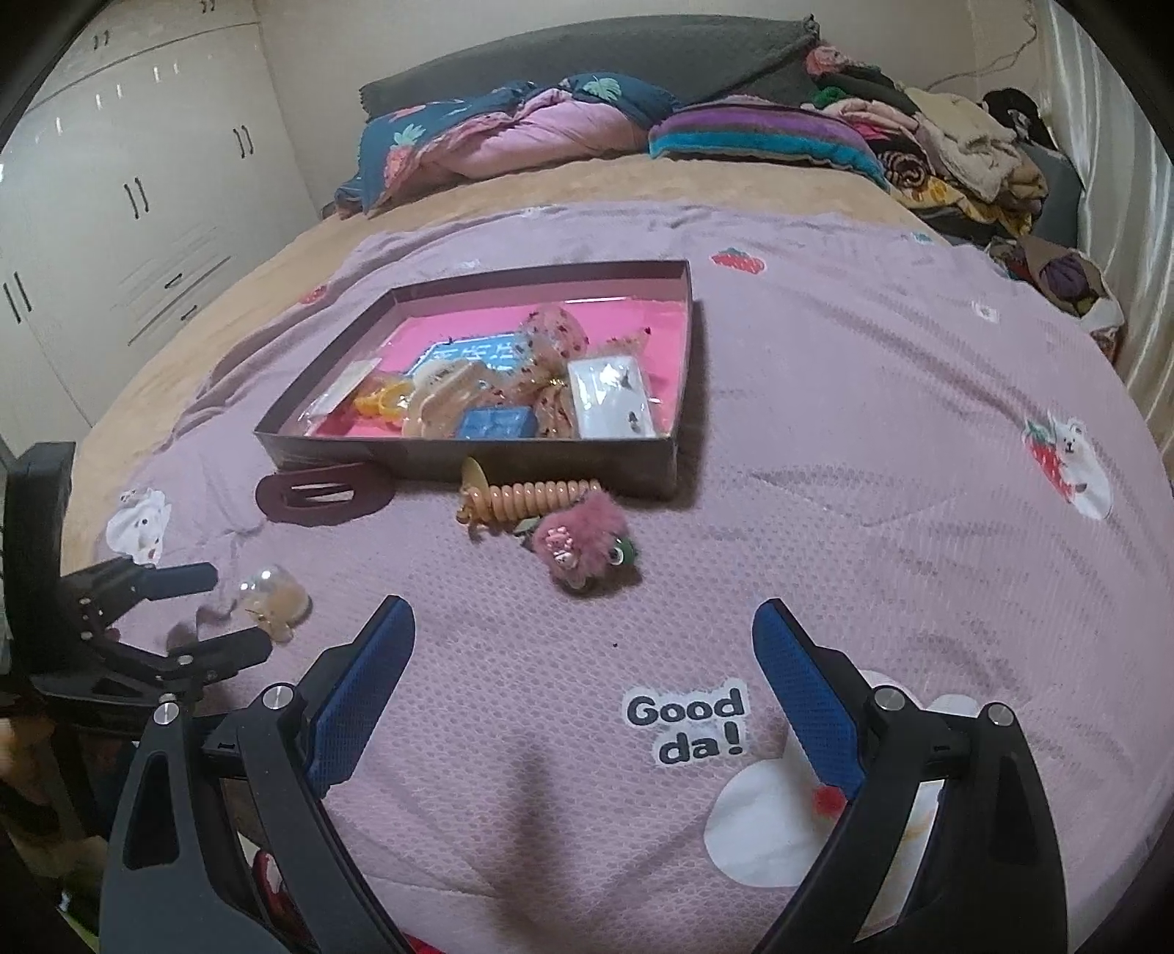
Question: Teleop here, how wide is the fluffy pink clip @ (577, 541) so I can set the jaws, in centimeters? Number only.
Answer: 3.9

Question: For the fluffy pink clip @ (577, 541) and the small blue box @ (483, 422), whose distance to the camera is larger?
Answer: small blue box

